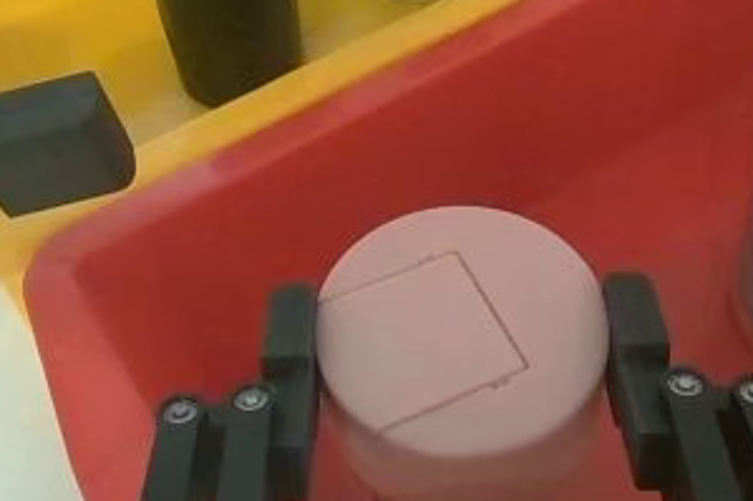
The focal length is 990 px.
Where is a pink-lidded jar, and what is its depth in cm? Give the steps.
Position in the image: (444, 376)
Edge pixels: (321, 363), (605, 363)
Span in the image = 605 − 321 = 284 px
Actual span ≈ 4.5 cm
Depth = focal length × actual span / span in the image = 990 × 4.5 / 284 = 15.7 cm
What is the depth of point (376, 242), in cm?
17.0
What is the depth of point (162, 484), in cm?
13.6
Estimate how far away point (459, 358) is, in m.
0.155
